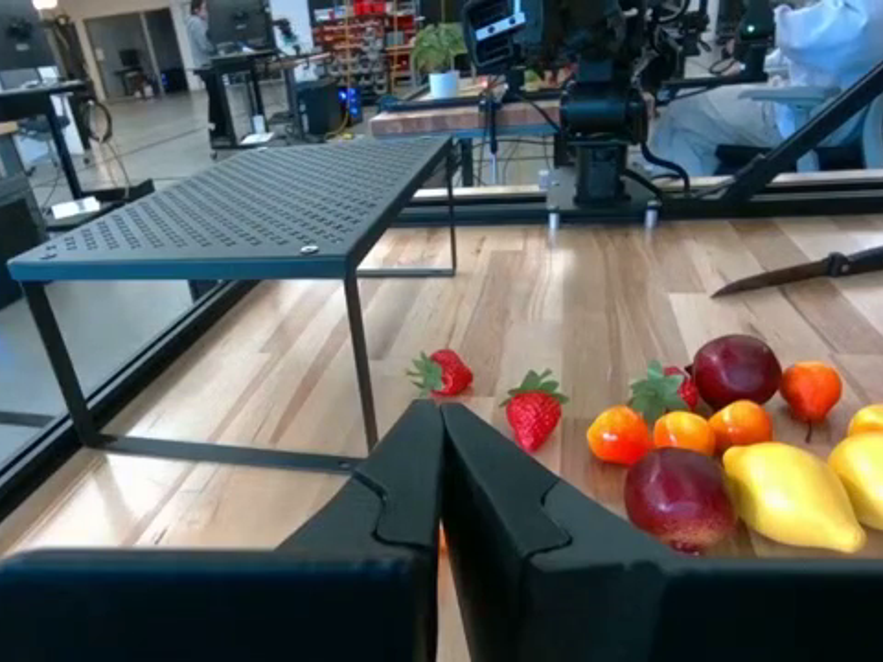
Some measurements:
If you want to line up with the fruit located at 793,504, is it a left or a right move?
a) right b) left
a
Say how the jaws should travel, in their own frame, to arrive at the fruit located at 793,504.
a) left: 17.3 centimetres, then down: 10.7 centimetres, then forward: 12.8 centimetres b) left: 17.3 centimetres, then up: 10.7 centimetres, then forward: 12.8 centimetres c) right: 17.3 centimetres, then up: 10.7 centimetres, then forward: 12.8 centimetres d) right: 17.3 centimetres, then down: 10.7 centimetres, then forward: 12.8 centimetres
d
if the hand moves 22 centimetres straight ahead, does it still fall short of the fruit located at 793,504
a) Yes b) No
b
